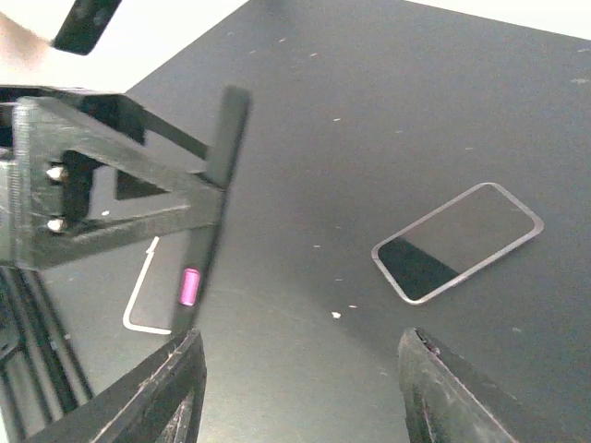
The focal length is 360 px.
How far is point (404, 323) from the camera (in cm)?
32.9
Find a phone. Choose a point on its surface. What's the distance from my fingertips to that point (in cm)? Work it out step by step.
Where the fingertips would meet: at (302, 348), depth ≈ 9.6 cm
Phone: at (478, 226), depth ≈ 35.1 cm
Ahead = object depth − fingertip depth = 35.1 − 9.6 = 25.5 cm
Right of the fingertips ≈ 18.0 cm
Down from the fingertips ≈ -2.9 cm
Straight-line distance = √(ahead² + right² + down²) = √(25.5² + 18.0² + (-2.9)²) = 31.3 cm
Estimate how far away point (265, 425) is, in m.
0.314
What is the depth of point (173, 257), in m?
0.436
